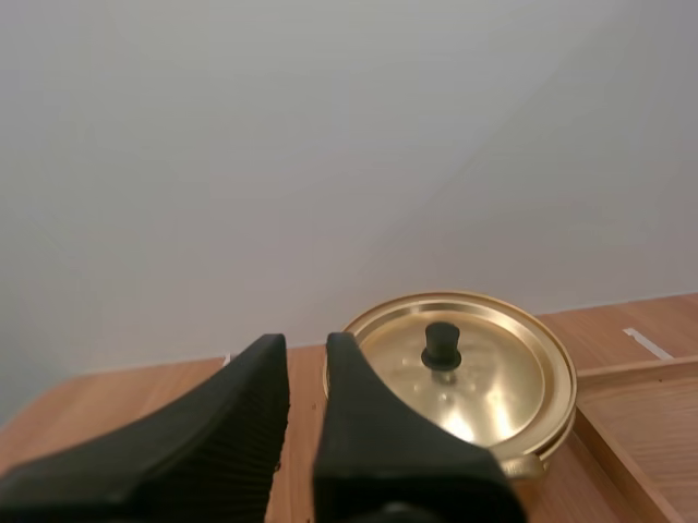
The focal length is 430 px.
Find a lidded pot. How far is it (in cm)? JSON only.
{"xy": [469, 376], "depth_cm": 28.7}
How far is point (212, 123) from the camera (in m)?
0.426
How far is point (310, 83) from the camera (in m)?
0.417
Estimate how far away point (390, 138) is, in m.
0.439
